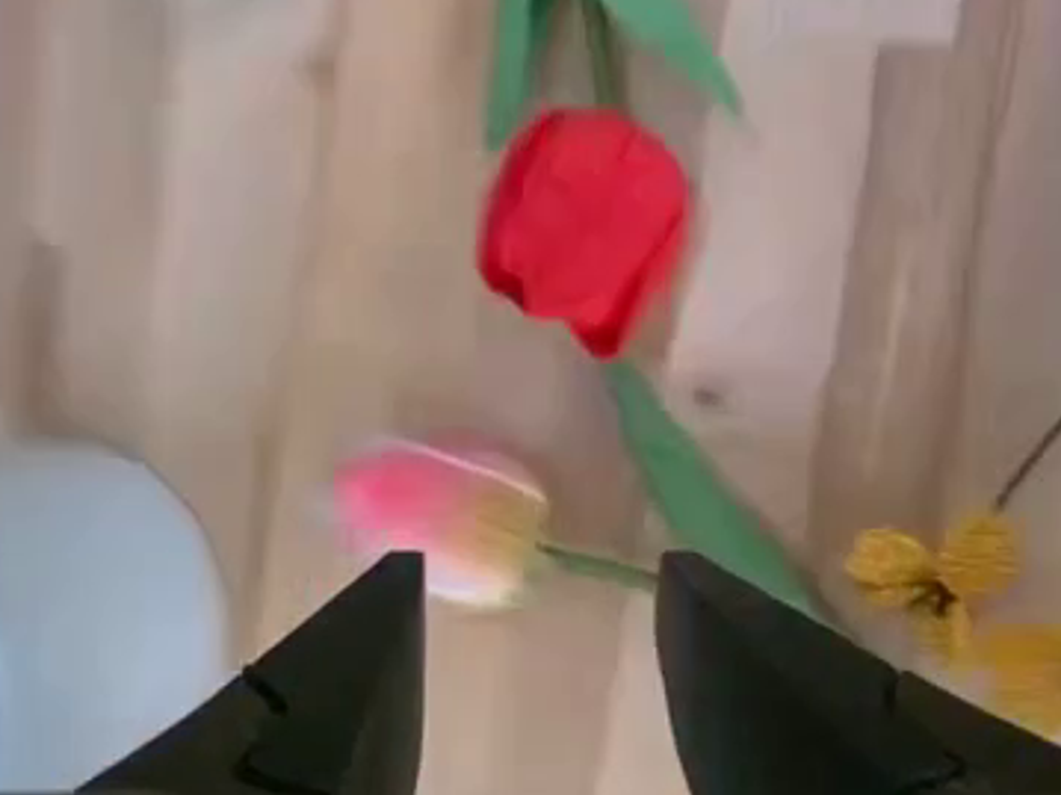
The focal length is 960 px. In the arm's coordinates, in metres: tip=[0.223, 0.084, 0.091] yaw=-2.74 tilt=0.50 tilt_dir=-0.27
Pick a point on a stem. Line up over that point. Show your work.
Stem: at (577, 563)
Where the gripper would land: (707, 499)
Error right in the picture ≈ -0.028 m
Error up in the picture ≈ -0.015 m
Picture right, in the arm's axes = (cos(yaw), sin(yaw)) = (cos(-2.74), sin(-2.74)) = (-0.920, -0.391)
Picture up, in the arm's axes = (-sin(yaw), cos(yaw)) = (0.391, -0.920)
Move = error right * picture right + error up * picture up = -0.028 * (-0.920, -0.391) + (-0.015) * (0.391, -0.920) = (0.020, 0.025) m
Target = tip + move = (0.223, 0.084) + (0.020, 0.025) = (0.243, 0.109) m
Length of the move = sqrt(0.020^2 + 0.025^2) = 0.032 m
Lined up before the move (within 0.02 m)? 0.032 >= 0.02, so no
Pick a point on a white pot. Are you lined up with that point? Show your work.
White pot: at (51, 539)
Where the gripper would land: (707, 499)
Error right in the picture ≈ -0.136 m
Error up in the picture ≈ -0.010 m
Picture right, in the arm's axes = (cos(yaw), sin(yaw)) = (cos(-2.74), sin(-2.74)) = (-0.920, -0.391)
Picture up, in the arm's axes = (-sin(yaw), cos(yaw)) = (0.391, -0.920)
Move = error right * picture right + error up * picture up = -0.136 * (-0.920, -0.391) + (-0.010) * (0.391, -0.920) = (0.121, 0.062) m
Target = tip + move = (0.223, 0.084) + (0.121, 0.062) = (0.344, 0.146) m
Length of the move = sqrt(0.121^2 + 0.062^2) = 0.136 m
Lined up (within 0.02 m)? 0.136 >= 0.02, so no
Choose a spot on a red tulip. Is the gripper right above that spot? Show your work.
Red tulip: at (583, 226)
Where the gripper would land: (707, 499)
Error right in the picture ≈ -0.021 m
Error up in the picture ≈ 0.056 m
Picture right, in the arm's axes = (cos(yaw), sin(yaw)) = (cos(-2.74), sin(-2.74)) = (-0.920, -0.391)
Picture up, in the arm's axes = (-sin(yaw), cos(yaw)) = (0.391, -0.920)
Move = error right * picture right + error up * picture up = -0.021 * (-0.920, -0.391) + 0.056 * (0.391, -0.920) = (0.041, -0.043) m
Target = tip + move = (0.223, 0.084) + (0.041, -0.043) = (0.264, 0.041) m
Length of the move = sqrt(0.041^2 + (-0.043)^2) = 0.059 m
Lined up (within 0.02 m)? 0.059 >= 0.02, so no
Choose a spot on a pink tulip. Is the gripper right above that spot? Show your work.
Pink tulip: at (447, 500)
Where the gripper would land: (707, 499)
Error right in the picture ≈ -0.056 m
Error up in the picture ≈ -0.001 m
Picture right, in the arm's axes = (cos(yaw), sin(yaw)) = (cos(-2.74), sin(-2.74)) = (-0.920, -0.391)
Picture up, in the arm's axes = (-sin(yaw), cos(yaw)) = (0.391, -0.920)
Move = error right * picture right + error up * picture up = -0.056 * (-0.920, -0.391) + (-0.001) * (0.391, -0.920) = (0.051, 0.023) m
Target = tip + move = (0.223, 0.084) + (0.051, 0.023) = (0.274, 0.107) m
Length of the move = sqrt(0.051^2 + 0.023^2) = 0.056 m
Lined up (within 0.02 m)? 0.056 >= 0.02, so no
